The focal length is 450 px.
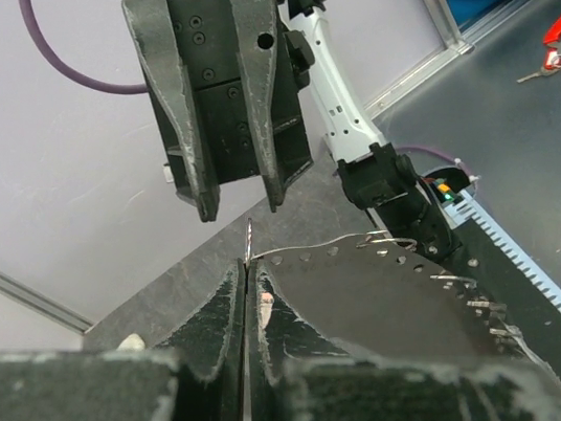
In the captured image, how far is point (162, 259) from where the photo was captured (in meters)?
1.019

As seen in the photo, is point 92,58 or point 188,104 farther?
point 92,58

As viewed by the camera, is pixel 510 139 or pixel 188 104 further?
pixel 510 139

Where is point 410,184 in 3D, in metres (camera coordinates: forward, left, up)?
(0.596, -0.167, 0.033)

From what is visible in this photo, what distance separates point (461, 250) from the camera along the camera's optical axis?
0.595m

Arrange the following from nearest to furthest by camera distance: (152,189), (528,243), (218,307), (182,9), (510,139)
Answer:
(218,307), (182,9), (528,243), (510,139), (152,189)

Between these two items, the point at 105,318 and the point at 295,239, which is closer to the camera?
the point at 295,239

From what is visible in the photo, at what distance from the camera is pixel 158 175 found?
0.891 m

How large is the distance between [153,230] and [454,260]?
0.626m

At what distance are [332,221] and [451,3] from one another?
0.444 m

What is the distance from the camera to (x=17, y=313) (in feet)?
3.112

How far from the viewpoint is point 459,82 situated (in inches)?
31.05

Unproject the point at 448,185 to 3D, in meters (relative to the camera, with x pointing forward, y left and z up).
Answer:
(0.674, -0.243, 0.036)

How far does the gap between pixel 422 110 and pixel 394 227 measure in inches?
10.41

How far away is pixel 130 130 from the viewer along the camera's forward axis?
82.6cm

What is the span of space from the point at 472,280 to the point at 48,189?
2.486 feet

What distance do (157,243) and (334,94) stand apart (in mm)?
583

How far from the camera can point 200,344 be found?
81 mm

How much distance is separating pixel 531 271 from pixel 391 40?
1.626 ft

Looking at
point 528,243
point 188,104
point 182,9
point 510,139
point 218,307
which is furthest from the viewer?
point 510,139

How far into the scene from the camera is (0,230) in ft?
2.906

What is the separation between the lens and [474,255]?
0.581m

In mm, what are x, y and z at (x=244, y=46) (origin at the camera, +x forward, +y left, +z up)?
(200, 16, 73)
